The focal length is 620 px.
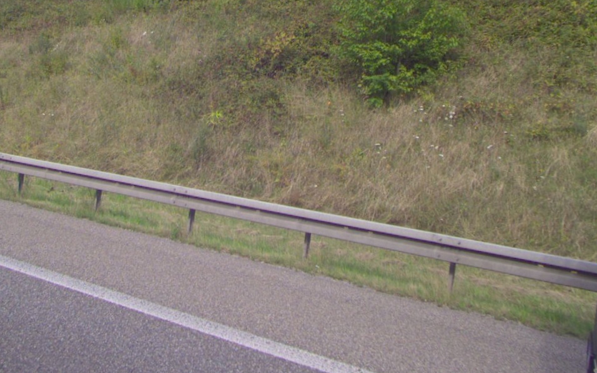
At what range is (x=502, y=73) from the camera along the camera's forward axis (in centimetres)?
1624

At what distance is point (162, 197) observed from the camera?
960 cm

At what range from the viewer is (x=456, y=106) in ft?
46.8

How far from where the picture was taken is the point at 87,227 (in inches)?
348

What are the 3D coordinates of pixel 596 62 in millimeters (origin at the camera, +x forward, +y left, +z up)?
(16293, -7360, 3022)

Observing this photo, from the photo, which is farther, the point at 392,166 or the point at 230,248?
the point at 392,166

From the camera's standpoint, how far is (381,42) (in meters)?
15.3

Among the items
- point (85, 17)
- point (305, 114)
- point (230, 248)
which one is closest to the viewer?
point (230, 248)

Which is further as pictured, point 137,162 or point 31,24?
point 31,24

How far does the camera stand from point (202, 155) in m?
14.0

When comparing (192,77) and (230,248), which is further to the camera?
(192,77)

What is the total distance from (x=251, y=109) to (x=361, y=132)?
2.78 metres

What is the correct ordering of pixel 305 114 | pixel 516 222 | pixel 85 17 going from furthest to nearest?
pixel 85 17
pixel 305 114
pixel 516 222

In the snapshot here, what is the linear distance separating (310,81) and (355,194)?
565 centimetres

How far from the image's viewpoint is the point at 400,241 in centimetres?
816

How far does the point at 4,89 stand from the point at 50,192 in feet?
23.1

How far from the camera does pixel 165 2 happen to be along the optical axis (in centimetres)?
2526

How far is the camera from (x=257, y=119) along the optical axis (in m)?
15.3

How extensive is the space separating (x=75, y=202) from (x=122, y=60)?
9971mm

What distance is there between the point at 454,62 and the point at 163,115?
25.2 feet

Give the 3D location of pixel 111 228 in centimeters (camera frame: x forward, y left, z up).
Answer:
(914, 284, -62)

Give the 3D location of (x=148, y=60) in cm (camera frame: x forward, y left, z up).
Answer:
(2058, 514, 418)

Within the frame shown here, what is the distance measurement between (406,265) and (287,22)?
12.1m
